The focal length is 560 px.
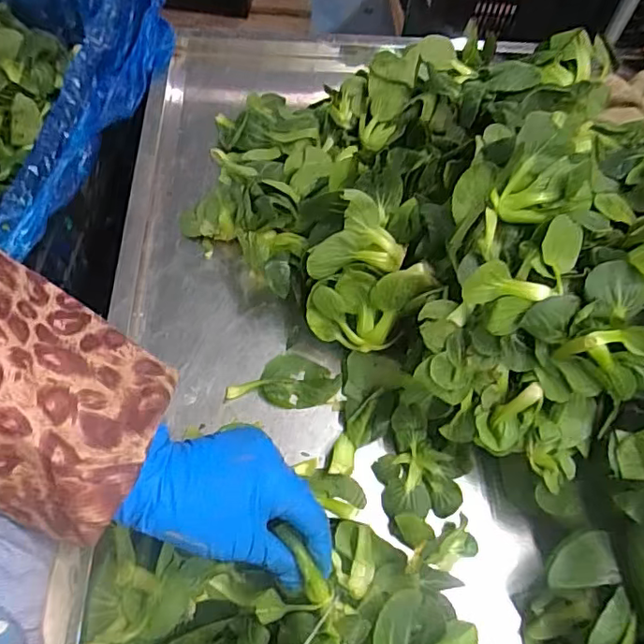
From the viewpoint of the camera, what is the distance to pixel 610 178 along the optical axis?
422mm

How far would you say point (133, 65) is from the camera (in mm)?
594

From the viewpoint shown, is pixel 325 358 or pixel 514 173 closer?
pixel 514 173

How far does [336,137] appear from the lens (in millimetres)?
570

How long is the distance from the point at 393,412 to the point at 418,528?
8.6 centimetres

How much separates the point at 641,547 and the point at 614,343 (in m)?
0.123

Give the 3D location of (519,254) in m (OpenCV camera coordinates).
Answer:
(0.128, -0.044, 0.358)

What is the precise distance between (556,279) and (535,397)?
7.6 centimetres

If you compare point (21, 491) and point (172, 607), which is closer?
point (21, 491)

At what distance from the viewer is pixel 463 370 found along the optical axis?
1.220 ft

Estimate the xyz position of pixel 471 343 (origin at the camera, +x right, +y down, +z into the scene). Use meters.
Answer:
(0.098, 0.014, 0.366)

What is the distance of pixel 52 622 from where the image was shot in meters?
0.292

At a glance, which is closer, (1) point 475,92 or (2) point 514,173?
(2) point 514,173

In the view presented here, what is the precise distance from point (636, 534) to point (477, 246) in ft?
0.668

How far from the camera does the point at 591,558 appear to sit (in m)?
0.349

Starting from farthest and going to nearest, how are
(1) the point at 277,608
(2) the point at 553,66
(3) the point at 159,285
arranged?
(2) the point at 553,66 → (3) the point at 159,285 → (1) the point at 277,608

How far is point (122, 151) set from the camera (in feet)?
2.209

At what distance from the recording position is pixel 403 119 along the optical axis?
45.8 cm

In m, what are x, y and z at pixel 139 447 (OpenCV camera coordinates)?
(-0.094, 0.065, 0.286)

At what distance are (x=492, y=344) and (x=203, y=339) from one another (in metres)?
0.241

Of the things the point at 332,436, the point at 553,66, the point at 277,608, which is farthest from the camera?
the point at 553,66

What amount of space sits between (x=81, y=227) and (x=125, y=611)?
0.439 meters

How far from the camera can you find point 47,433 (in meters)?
0.270
